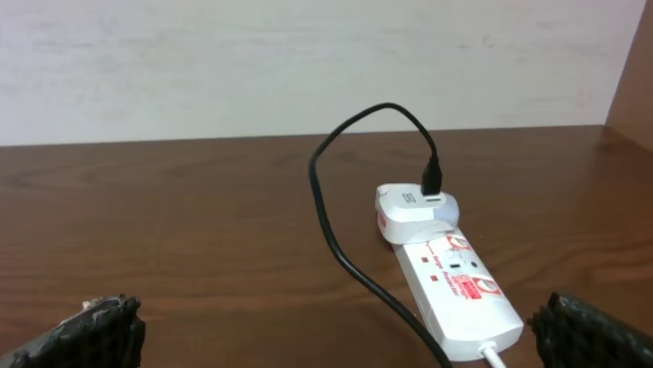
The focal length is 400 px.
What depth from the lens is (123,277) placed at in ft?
1.132

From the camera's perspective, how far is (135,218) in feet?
1.393

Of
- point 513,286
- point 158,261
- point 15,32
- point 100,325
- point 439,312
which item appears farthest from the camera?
point 15,32

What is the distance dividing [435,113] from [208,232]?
40.6cm

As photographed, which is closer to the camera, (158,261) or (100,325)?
(100,325)

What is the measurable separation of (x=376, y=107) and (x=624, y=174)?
34.2 centimetres

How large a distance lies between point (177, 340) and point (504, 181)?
40.6 centimetres

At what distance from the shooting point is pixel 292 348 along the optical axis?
11.05 inches

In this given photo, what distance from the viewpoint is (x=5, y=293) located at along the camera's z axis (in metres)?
0.330

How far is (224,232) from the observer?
40.1 cm

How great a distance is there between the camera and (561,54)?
60.8cm

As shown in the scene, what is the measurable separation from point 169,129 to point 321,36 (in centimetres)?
26.1

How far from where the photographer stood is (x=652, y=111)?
582 millimetres

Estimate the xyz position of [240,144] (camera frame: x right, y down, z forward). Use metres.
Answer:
(-0.126, -0.057, 0.587)

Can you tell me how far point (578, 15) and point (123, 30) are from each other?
64.0 centimetres

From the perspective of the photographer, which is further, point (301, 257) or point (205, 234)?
point (205, 234)

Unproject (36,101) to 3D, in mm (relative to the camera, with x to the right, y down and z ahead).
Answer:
(-399, -113, 551)

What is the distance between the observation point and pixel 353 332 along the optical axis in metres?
0.293

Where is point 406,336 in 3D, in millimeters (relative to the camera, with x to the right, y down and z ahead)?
(59, 112, 289)

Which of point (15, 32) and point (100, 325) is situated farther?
point (15, 32)

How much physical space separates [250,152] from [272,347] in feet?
1.093

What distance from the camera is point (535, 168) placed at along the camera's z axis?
1.720 ft

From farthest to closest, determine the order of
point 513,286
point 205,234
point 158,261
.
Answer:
point 205,234
point 158,261
point 513,286
